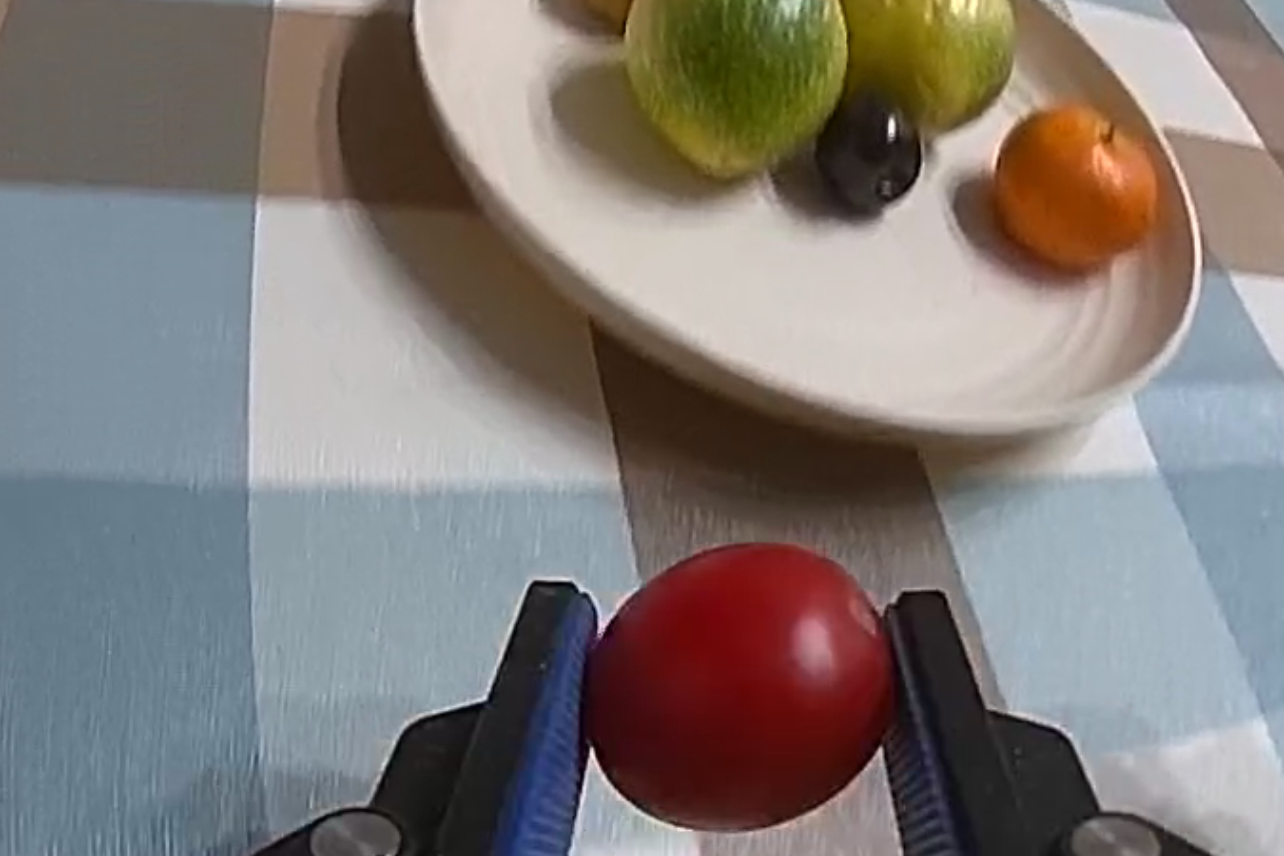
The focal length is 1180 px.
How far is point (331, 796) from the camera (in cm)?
15.4
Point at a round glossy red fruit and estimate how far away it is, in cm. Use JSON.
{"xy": [742, 710], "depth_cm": 10.5}
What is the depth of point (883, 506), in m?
0.226
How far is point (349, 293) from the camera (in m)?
0.213
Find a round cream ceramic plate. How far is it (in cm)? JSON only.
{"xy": [923, 345], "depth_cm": 25.3}
